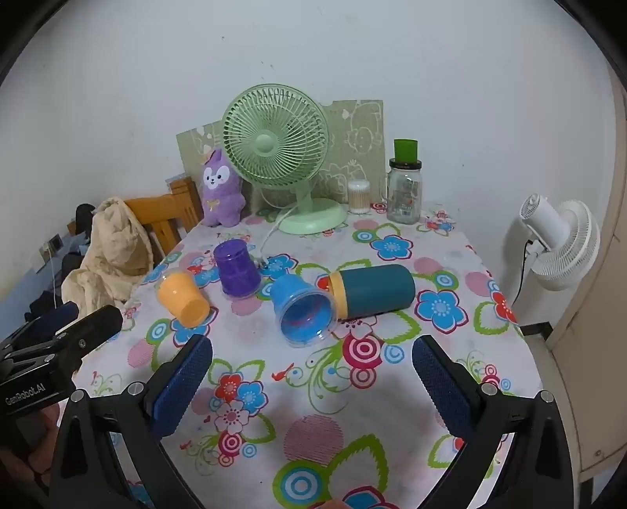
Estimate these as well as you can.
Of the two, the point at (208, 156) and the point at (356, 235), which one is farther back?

The point at (208, 156).

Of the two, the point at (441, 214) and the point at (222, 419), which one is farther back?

The point at (441, 214).

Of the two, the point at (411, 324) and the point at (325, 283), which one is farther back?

The point at (325, 283).

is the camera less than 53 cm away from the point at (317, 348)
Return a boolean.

True

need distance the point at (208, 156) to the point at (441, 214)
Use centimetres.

64.9 cm.

